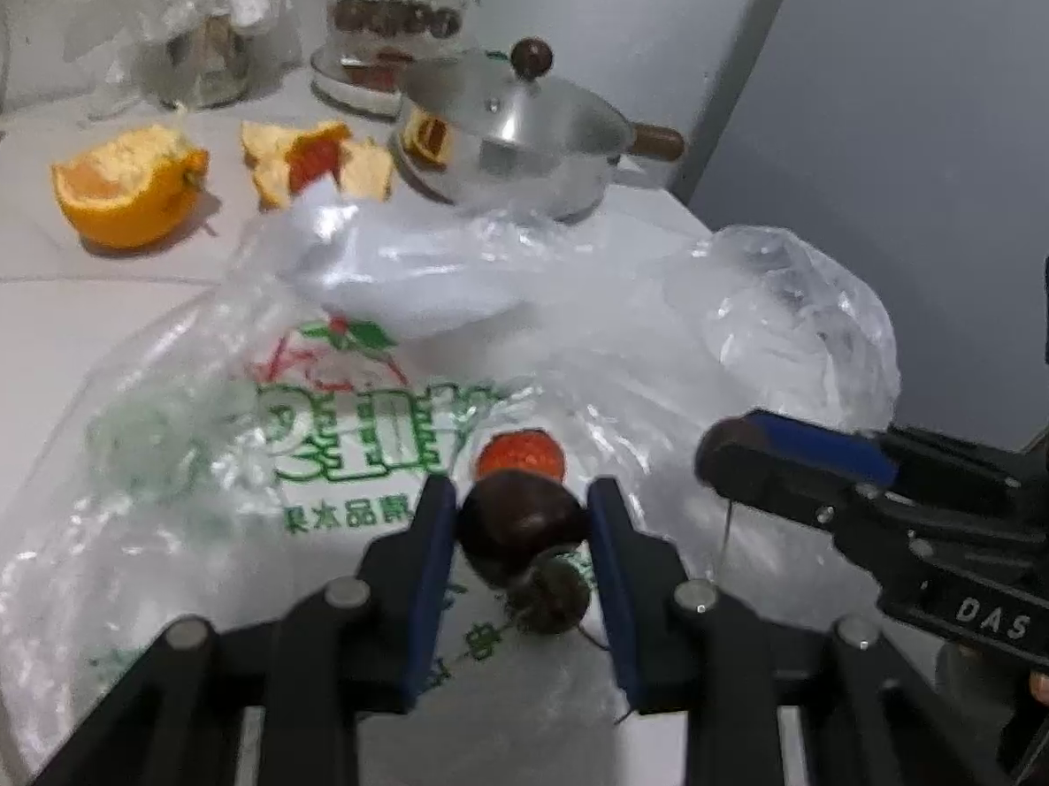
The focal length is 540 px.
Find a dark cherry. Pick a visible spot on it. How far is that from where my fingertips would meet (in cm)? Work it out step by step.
Where the fingertips would meet: pixel (515, 499), depth ~ 13.1 cm
Dark cherry: pixel (518, 520), depth ~ 10.9 cm
Ahead = object depth - fingertip depth = 10.9 - 13.1 = -2.2 cm
Right of the fingertips ~ 0.1 cm
Down from the fingertips ~ -0.1 cm
Total distance = sqrt(ahead**2 + right**2 + down**2) = sqrt((-2.2)**2 + 0.1**2 + (-0.1)**2) = 2.2 cm
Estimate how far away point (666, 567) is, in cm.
8.7
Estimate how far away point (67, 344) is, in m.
0.189
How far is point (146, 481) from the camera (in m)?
0.135
